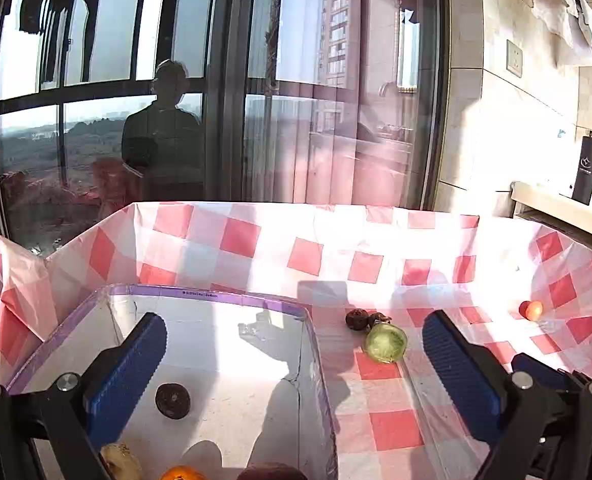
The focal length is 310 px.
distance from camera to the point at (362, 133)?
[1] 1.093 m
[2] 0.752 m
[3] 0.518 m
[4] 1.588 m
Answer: 2
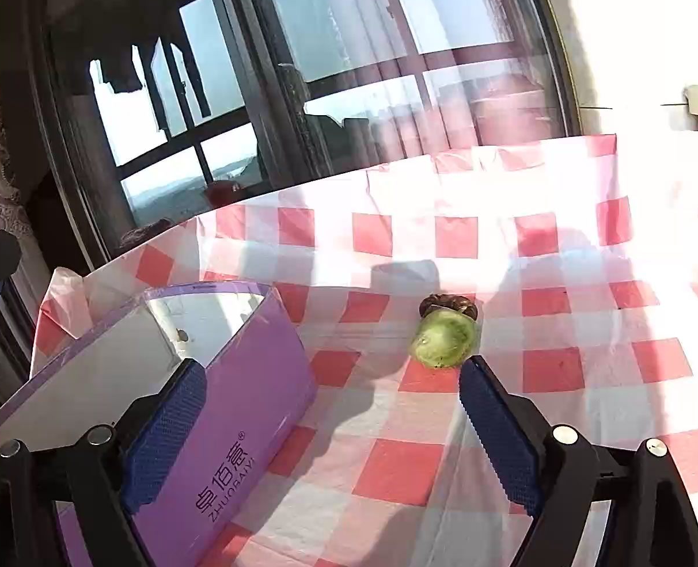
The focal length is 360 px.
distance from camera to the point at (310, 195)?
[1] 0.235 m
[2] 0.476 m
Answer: 2
